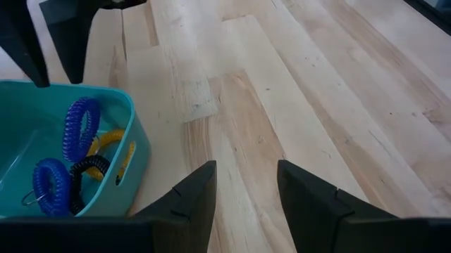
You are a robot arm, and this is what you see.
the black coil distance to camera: 18 cm
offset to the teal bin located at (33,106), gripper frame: 19 cm left, 0 cm up, 11 cm forward
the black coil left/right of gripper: left
